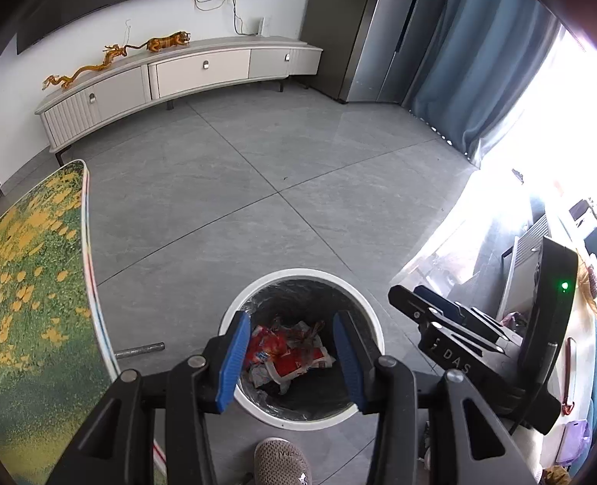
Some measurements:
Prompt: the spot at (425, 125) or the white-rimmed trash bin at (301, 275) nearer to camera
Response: white-rimmed trash bin at (301, 275)

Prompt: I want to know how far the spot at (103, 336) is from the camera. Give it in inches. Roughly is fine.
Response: 4

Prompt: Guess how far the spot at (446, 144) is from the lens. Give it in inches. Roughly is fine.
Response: 64

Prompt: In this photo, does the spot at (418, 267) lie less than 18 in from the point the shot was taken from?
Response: nope

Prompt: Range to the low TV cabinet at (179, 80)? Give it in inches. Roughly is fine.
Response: 37

